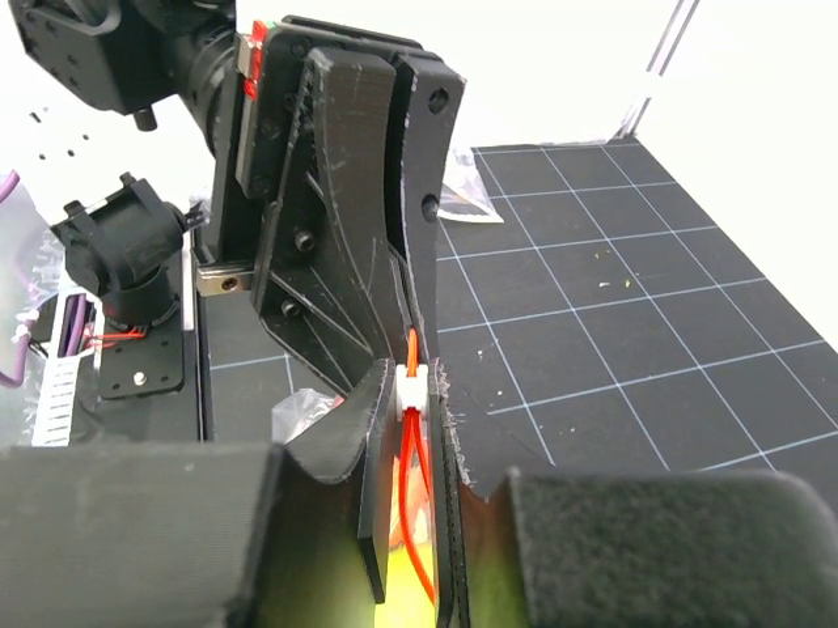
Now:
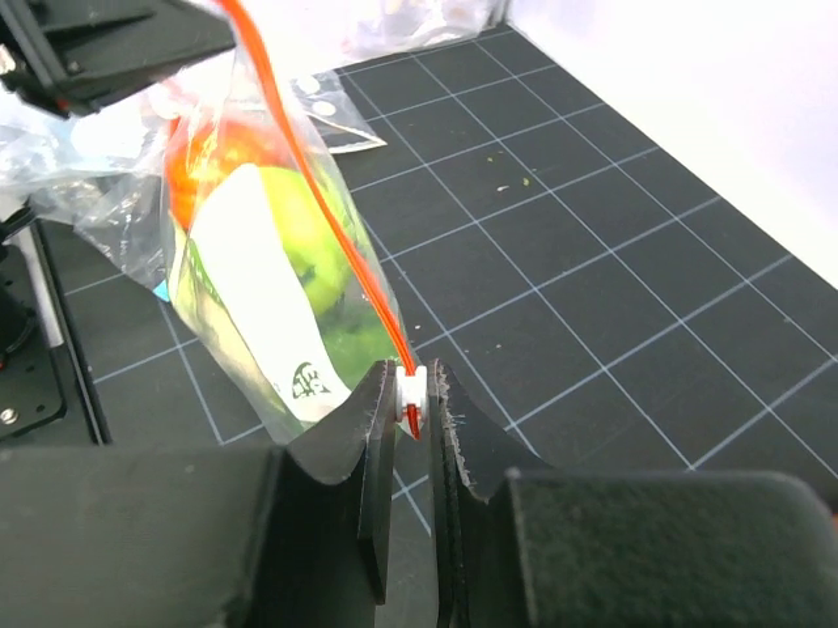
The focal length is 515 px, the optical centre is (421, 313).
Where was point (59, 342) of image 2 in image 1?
[190, 327]
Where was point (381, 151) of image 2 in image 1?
[498, 226]
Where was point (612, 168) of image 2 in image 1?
[714, 288]
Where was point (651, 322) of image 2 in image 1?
[730, 446]
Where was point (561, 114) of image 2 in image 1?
[672, 228]
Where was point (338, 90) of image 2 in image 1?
[470, 166]
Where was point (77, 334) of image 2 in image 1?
[205, 324]
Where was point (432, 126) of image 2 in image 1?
[548, 214]
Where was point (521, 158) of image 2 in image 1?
[627, 261]
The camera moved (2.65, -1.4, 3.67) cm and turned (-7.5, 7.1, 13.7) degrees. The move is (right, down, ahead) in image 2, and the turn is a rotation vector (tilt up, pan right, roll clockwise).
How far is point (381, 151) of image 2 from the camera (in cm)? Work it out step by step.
In image 1: (498, 226)
Lens distortion: small
Corrected for the turn = (498, 226) rotated by (7.5, -7.1, -13.7) degrees = (404, 148)
Shift in x = 404 - 381 = 23 px
Pixels from centre = 404 - 421 = -17 px
Depth = (focal length * move right - pixels from centre * move ahead) / shift = (515 * 2.65 - (-17) * 3.67) / 23 = (1364.75 - (-62.39)) / 23 = 1427.14 / 23 = 62.0 cm
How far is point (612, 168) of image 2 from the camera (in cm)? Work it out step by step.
In image 1: (714, 288)
Lens distortion: small
Corrected for the turn = (714, 288) rotated by (7.5, -7.1, -13.7) degrees = (619, 164)
Shift in x = 619 - 612 = 7 px, too small to triangulate
Depth ~ 63.3 cm
